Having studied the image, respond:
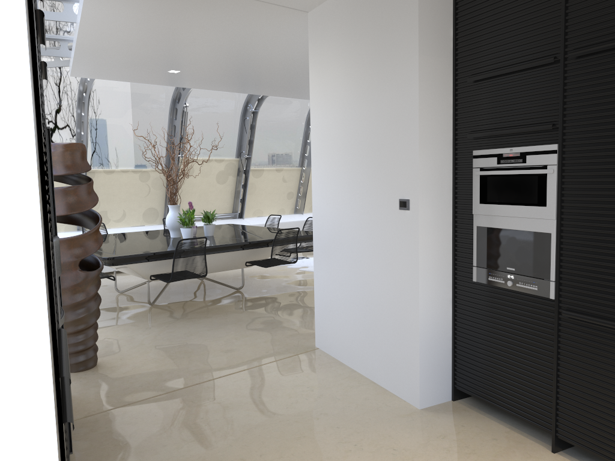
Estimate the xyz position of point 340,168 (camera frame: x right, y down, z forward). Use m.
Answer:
(0.26, -0.49, 4.18)

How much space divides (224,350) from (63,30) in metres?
4.14

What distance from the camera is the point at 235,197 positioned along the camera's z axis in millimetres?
10640

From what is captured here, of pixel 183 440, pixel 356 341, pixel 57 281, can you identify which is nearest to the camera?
pixel 57 281

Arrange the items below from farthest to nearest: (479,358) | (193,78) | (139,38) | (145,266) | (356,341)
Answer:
(193,78), (145,266), (139,38), (356,341), (479,358)

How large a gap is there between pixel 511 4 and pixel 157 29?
324 cm

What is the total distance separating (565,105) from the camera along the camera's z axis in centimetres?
268

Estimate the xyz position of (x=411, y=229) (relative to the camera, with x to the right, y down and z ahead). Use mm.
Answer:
(666, -6, 3402)

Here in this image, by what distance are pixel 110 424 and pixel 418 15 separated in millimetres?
3157

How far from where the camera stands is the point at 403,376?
359 cm

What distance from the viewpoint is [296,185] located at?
1153 centimetres

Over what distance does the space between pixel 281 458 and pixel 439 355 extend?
1.25m

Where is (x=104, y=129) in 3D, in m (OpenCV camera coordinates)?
(-3.28, -1.64, 8.63)

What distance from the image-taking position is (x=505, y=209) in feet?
10.00

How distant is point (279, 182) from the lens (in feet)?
36.8

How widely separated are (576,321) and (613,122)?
3.25 feet

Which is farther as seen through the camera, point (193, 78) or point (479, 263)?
point (193, 78)

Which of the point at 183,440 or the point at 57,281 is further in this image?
the point at 183,440

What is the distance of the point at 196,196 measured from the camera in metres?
10.1

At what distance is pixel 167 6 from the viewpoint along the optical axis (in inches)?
168

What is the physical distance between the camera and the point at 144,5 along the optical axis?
13.9 ft

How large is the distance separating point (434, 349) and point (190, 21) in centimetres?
342

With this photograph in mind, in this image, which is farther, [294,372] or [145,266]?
[145,266]
